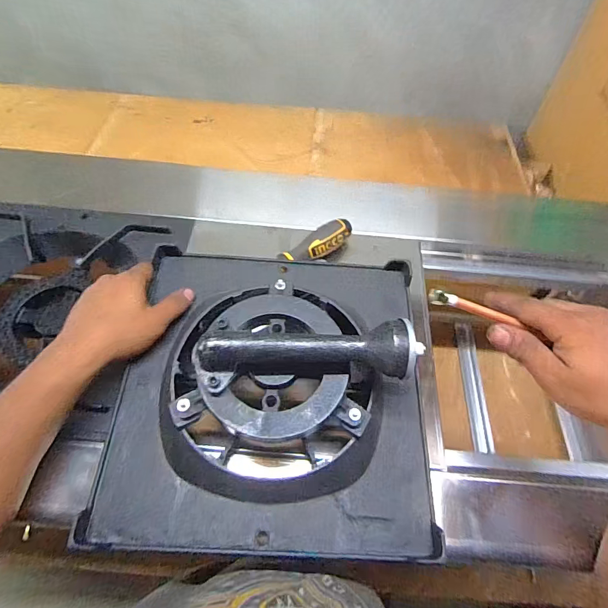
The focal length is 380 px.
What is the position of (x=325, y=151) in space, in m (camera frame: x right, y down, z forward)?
(0.059, -0.424, 1.071)

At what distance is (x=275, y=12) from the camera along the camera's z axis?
990 millimetres

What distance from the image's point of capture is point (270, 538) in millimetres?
324

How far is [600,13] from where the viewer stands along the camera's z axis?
87.5 centimetres

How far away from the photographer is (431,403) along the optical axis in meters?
0.407

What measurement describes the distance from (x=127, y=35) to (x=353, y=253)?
110.9 centimetres

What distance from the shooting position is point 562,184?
3.320 feet

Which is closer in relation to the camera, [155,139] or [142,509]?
[142,509]

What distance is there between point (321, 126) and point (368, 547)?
106.3cm

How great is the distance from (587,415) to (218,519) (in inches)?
11.92

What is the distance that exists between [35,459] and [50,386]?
69 mm

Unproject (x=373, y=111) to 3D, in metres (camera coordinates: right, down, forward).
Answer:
(0.208, -0.580, 1.156)

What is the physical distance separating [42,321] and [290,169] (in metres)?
0.727

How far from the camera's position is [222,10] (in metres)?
1.017

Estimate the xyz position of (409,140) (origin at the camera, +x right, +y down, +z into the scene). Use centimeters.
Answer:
(31.0, -48.1, 112.8)

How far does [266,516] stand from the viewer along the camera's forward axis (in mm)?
331

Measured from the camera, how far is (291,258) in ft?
1.537

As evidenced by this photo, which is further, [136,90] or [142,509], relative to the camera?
[136,90]

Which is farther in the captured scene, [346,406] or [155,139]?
[155,139]

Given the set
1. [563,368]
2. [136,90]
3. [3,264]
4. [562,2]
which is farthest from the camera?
[136,90]

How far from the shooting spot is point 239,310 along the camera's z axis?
0.358 meters

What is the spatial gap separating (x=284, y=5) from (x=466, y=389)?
1015 millimetres

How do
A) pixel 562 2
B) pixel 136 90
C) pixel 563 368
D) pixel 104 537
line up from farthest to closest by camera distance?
pixel 136 90 → pixel 562 2 → pixel 104 537 → pixel 563 368
